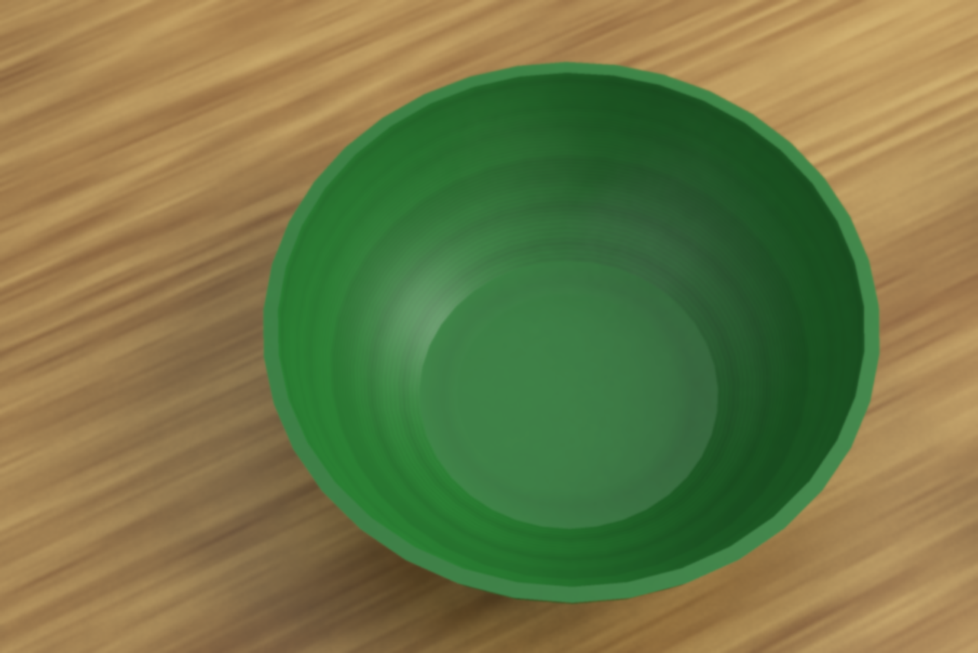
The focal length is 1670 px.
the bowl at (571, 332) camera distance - 377 millimetres
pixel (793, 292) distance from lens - 359 millimetres
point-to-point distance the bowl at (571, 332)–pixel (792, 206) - 57 millimetres
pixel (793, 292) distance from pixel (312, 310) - 103 millimetres
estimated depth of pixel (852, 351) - 336 millimetres
